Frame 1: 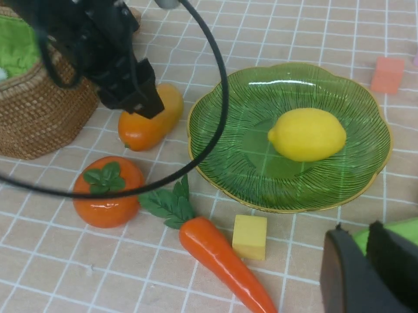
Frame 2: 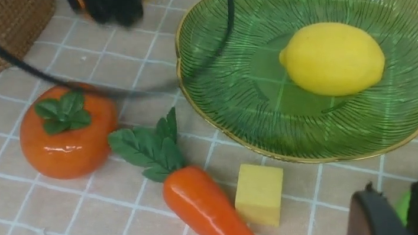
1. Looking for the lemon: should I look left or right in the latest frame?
right
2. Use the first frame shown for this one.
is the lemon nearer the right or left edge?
right
